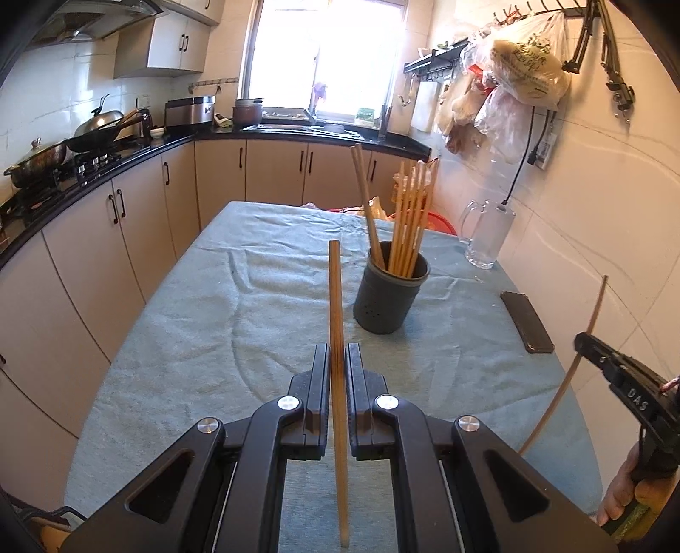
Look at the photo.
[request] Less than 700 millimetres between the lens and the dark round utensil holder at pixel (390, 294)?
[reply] Yes
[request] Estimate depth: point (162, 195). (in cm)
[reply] 109.2 centimetres
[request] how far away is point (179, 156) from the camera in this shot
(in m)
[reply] 1.151 metres
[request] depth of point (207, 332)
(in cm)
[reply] 29.8 centimetres
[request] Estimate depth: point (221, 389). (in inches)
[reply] 9.7 inches
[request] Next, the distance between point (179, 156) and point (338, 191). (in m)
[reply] 0.983 metres
